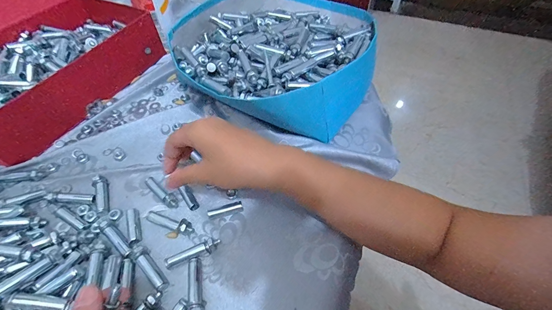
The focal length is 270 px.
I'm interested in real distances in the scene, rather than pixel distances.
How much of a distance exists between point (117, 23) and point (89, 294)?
494mm

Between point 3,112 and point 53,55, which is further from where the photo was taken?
point 53,55

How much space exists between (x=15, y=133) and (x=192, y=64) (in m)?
0.243

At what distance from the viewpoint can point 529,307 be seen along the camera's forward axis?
224 millimetres

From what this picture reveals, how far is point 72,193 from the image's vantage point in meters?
0.321

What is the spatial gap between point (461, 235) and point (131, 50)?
0.523 m

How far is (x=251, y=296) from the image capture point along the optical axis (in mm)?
257

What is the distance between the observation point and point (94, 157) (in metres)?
0.361

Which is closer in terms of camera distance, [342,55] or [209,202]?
[209,202]

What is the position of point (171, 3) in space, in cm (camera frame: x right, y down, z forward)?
(-23.5, -34.1, 60.9)

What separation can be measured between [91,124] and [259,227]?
29.6 centimetres

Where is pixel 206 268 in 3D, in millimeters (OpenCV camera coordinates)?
(-70, 114, 272)

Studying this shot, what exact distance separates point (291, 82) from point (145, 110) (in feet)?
0.777

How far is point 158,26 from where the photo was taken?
1.662ft

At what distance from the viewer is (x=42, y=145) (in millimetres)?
370

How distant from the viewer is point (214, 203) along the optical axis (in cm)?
31.9

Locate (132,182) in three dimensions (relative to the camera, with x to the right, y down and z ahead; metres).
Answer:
(-0.176, 0.034, 0.334)

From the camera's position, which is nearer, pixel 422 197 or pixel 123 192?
pixel 422 197

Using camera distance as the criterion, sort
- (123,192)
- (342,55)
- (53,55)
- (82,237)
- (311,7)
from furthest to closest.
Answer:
(311,7)
(53,55)
(342,55)
(123,192)
(82,237)

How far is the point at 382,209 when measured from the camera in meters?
0.271

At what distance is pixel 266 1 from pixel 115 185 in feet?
1.315

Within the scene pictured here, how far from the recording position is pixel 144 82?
17.84 inches

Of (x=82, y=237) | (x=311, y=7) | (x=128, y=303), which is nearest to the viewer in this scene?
(x=128, y=303)
